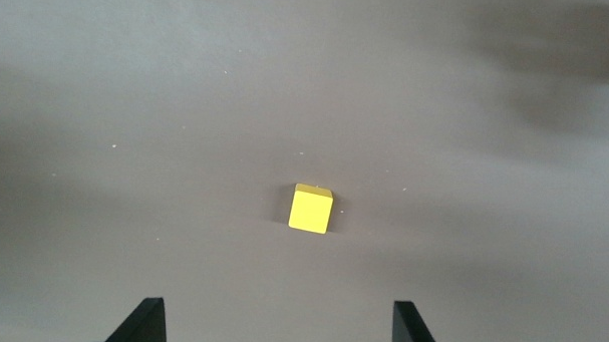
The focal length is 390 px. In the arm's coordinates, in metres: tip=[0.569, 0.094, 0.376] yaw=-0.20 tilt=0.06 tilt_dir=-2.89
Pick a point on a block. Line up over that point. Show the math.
Block: at (311, 208)
Where the gripper would land: (313, 172)
Offset right in the image ≈ -0.001 m
Offset up in the image ≈ -0.039 m
Image right, in the arm's axes = (cos(yaw), sin(yaw)) = (cos(-0.20), sin(-0.20)) = (0.980, -0.199)
Image up, in the arm's axes = (-sin(yaw), cos(yaw)) = (0.199, 0.980)
Move = offset right × image right + offset up × image up = -0.001 × (0.980, -0.199) + (-0.039) × (0.199, 0.980) = (-0.009, -0.038) m
Goal = tip + move = (0.569, 0.094) + (-0.009, -0.038) = (0.560, 0.056) m
Distance to move = √((-0.009)² + (-0.038)²) = 0.039 m
Lined up before moving (within 0.02 m)? 0.039 ≥ 0.02, so no
